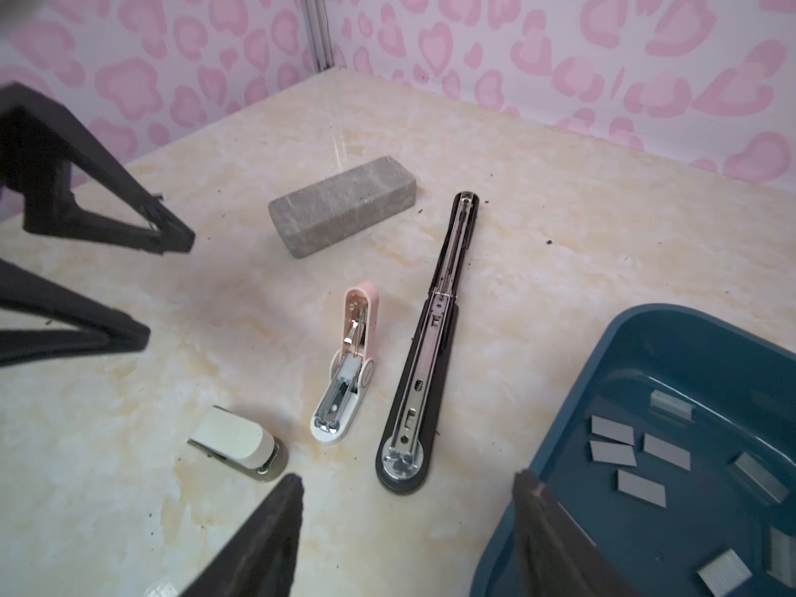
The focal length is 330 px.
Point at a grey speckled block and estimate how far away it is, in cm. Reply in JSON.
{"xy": [320, 214], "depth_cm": 35.0}
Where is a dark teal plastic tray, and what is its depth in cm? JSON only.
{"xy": [778, 409], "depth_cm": 21.2}
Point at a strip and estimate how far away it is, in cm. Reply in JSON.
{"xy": [658, 448], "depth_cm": 22.4}
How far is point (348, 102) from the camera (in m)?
0.599
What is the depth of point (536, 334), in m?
0.292
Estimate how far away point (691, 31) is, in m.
0.393
